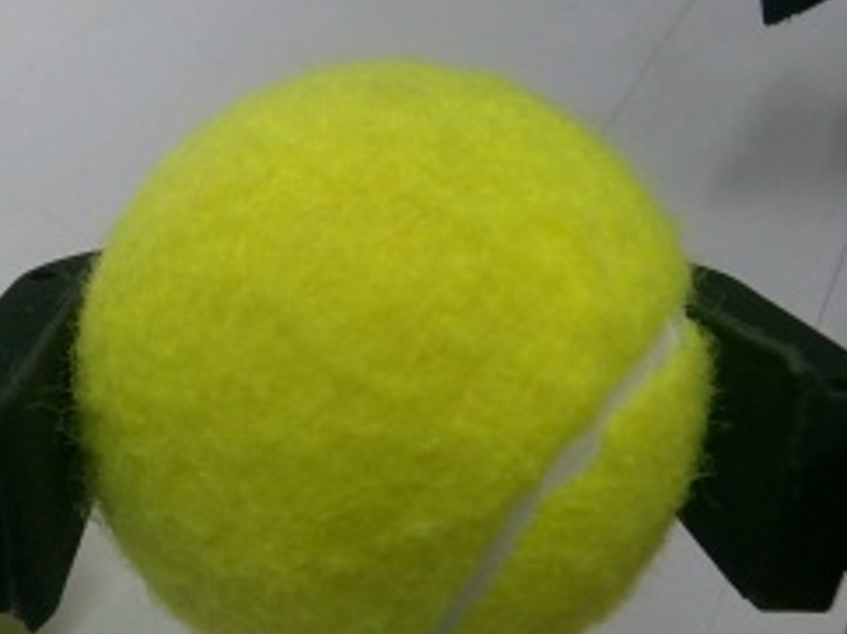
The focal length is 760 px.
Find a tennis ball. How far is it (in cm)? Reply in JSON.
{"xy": [393, 355], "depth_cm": 6.7}
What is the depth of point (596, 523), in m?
0.07
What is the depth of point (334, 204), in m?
0.07
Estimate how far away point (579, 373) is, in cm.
6.9
